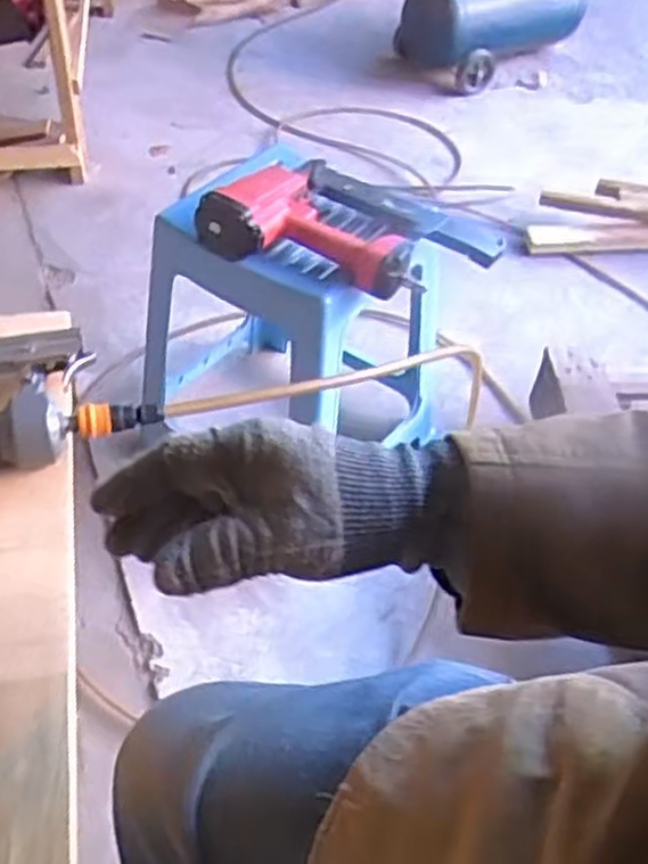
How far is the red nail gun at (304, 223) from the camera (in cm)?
111.0
